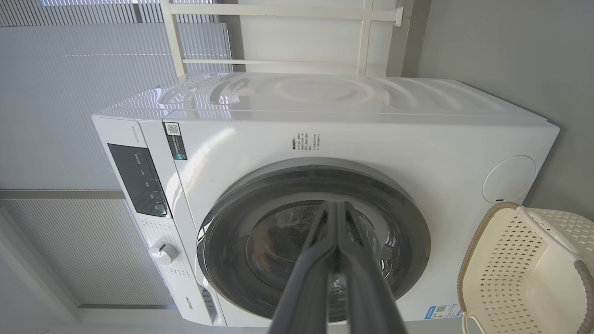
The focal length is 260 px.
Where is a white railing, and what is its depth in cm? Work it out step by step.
Pixel: (365, 14)
Edges: (165, 27), (370, 27)
Span in pixels = 370 − 165 = 205 px
True span ≈ 82.4 cm
Depth = focal length × true span / span in pixels = 260 × 82.4 / 205 = 104.5 cm
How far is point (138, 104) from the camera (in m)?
0.440
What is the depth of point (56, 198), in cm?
149.3
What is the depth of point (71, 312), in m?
1.967
